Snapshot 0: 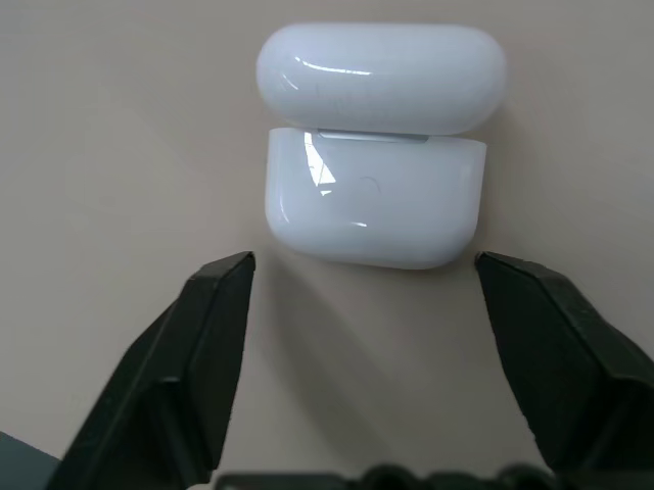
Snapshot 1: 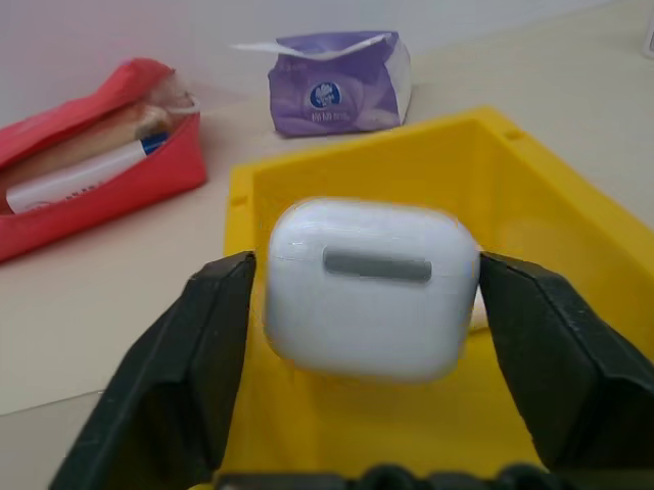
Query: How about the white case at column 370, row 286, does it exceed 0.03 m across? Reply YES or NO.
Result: YES
